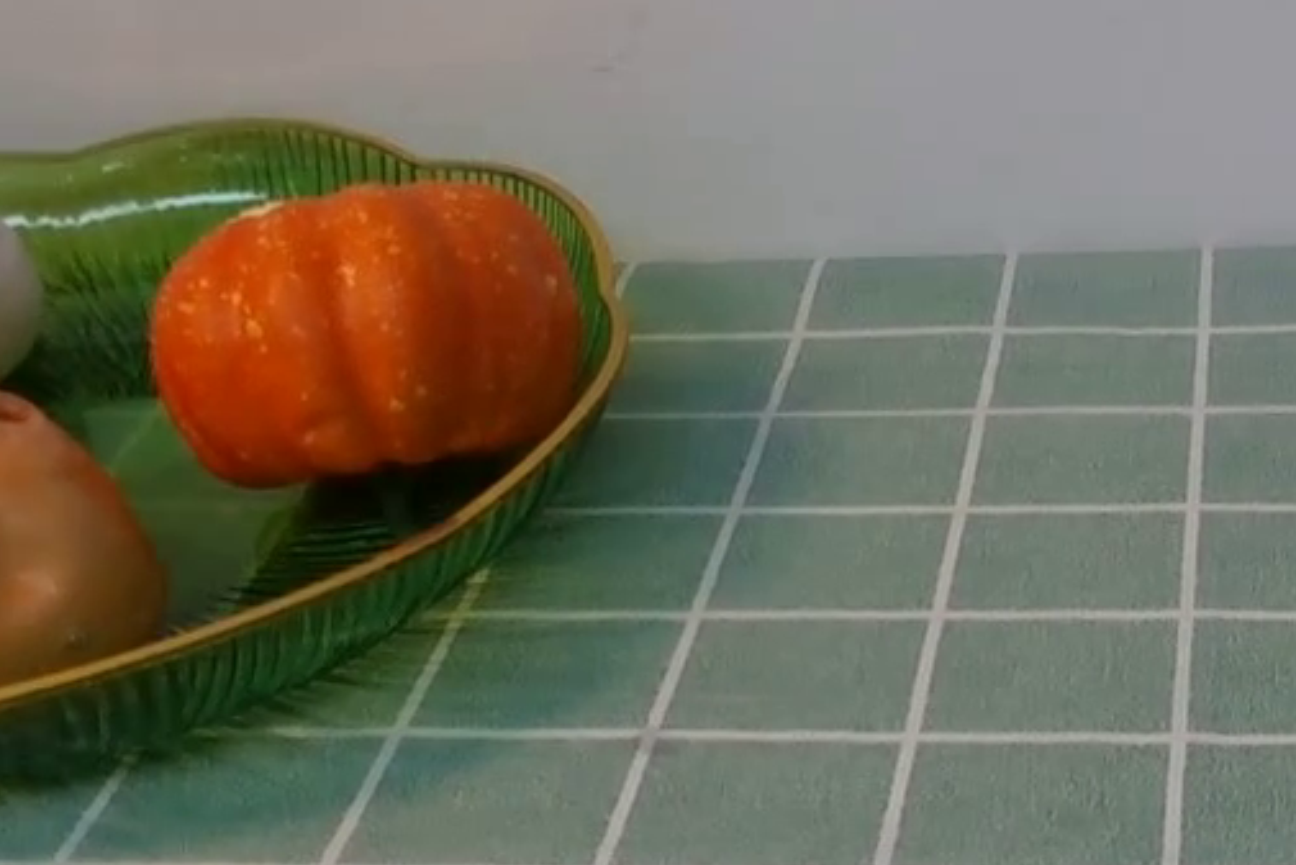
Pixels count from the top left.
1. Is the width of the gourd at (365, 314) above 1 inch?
Yes
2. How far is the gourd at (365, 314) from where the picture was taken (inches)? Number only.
18
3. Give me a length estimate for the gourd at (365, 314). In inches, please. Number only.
3
